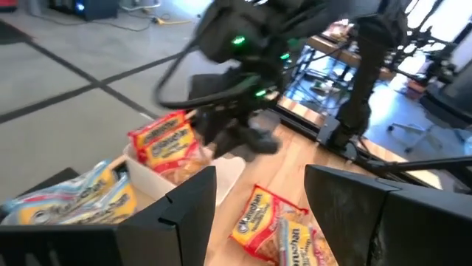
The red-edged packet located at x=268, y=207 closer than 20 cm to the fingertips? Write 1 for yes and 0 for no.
0
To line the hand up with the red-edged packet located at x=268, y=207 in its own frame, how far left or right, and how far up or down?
right 4.6 cm and down 23.3 cm
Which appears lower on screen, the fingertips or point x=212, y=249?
point x=212, y=249
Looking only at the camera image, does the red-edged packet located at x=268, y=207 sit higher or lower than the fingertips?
lower
